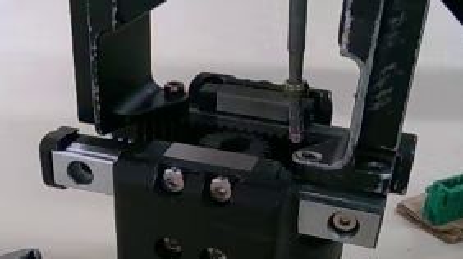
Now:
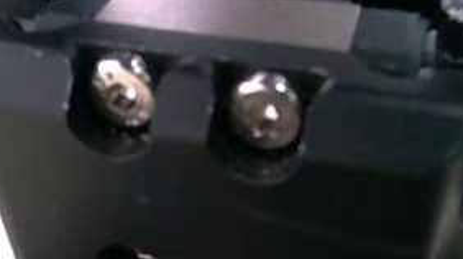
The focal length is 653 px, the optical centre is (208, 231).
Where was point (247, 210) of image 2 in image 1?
[213, 226]
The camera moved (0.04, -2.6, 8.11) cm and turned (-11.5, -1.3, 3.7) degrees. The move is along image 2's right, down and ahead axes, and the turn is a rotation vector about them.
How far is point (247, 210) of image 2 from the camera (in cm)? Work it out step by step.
Same point in image 1: (213, 226)
Lens distortion: small
With the camera's turn undone = (213, 226) rotated by (11.5, 1.3, -3.7) degrees = (223, 92)
Disparity in y = 92 - 210 = -118 px
Pixels from centre = 92 - 231 = -139 px
Depth = (focal length * move down - pixels from centre * move ahead) / disparity = (653 * (-2.6) - (-139) * 8.11) / (-118) = (-1697.8 - (-1127.29)) / (-118) = -570.51 / (-118) = 4.8 cm
